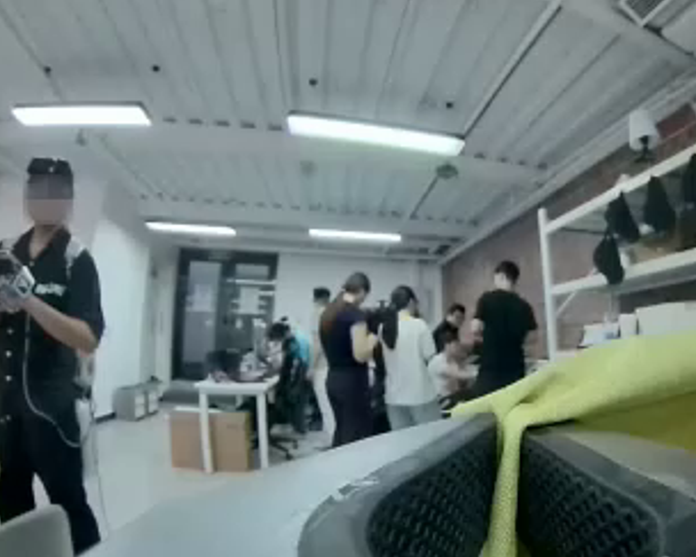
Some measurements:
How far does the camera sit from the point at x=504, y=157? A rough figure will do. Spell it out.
Three hundred one centimetres
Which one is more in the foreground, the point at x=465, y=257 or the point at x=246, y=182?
The point at x=246, y=182
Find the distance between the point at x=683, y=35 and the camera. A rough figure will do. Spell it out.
Eighty-eight centimetres
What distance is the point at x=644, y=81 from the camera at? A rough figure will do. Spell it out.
One hundred fifty-eight centimetres
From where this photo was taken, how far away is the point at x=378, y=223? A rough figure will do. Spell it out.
Four hundred ninety-seven centimetres
